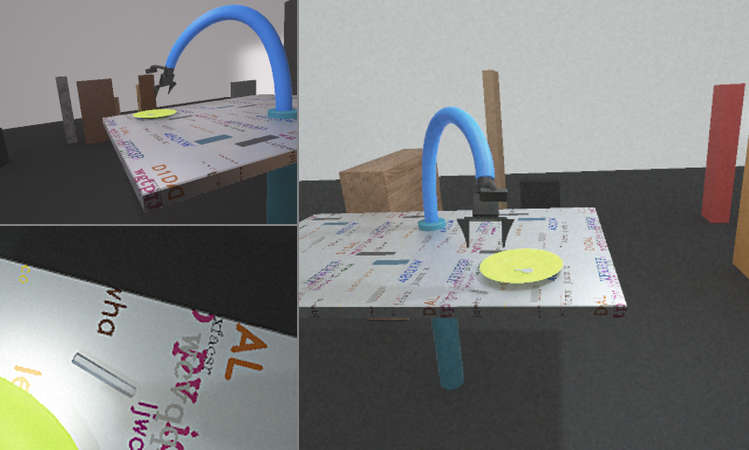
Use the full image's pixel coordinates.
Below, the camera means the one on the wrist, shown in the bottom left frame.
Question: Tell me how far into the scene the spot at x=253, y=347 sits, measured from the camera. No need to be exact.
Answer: ~9 in.

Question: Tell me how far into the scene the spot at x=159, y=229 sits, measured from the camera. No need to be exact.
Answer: ~37 in.

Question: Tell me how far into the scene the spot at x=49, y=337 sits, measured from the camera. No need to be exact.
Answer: ~7 in.

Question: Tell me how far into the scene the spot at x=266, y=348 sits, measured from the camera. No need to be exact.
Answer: ~9 in.

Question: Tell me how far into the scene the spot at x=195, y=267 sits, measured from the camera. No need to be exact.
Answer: ~38 in.

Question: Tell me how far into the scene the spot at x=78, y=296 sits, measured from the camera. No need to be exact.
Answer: ~8 in.

